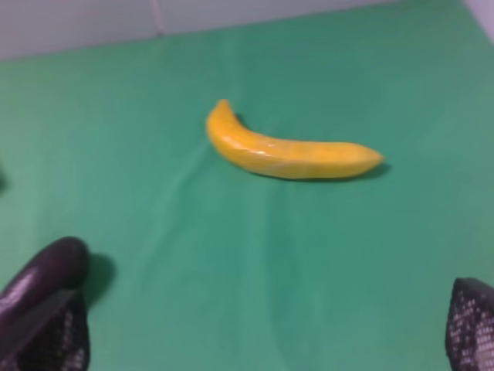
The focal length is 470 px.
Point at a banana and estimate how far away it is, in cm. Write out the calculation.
Pixel: (265, 154)
Edges: (207, 125), (356, 175)
Apparent size = sqrt((356 - 207)^2 + (175 - 125)^2) = 157 px
Physical size: about 15.6 cm
Depth = focal length * physical size / apparent size = 470 * 15.6 / 157 = 46.7 cm
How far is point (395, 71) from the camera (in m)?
0.56
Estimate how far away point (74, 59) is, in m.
0.61
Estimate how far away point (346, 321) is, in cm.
36.5
